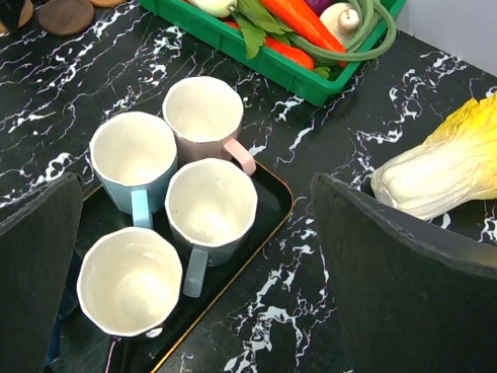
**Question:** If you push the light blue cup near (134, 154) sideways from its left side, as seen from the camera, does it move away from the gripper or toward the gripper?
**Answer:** toward the gripper

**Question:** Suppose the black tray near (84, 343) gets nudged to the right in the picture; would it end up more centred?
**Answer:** yes

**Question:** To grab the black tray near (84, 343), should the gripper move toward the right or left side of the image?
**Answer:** left

